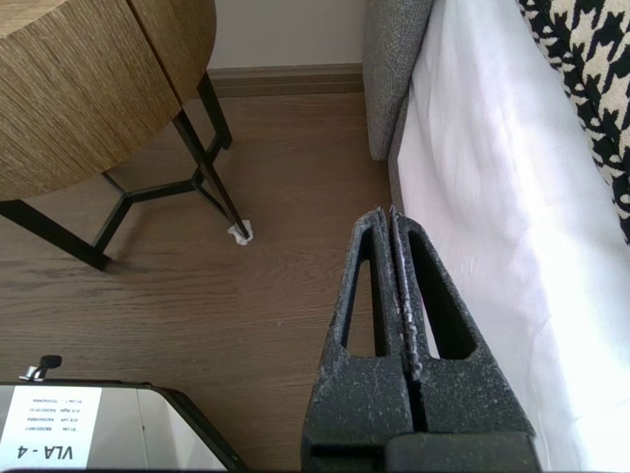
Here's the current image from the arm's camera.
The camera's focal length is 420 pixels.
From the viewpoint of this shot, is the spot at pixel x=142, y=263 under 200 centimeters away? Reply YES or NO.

YES

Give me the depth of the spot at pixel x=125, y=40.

About 38.3 centimeters

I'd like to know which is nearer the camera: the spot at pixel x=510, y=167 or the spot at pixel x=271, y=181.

The spot at pixel x=510, y=167

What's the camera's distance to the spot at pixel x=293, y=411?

About 79.1 centimeters

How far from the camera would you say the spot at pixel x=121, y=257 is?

About 91.4 centimeters

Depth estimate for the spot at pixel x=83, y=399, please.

About 57.6 centimeters

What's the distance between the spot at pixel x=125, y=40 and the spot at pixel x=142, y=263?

About 60.4 centimeters

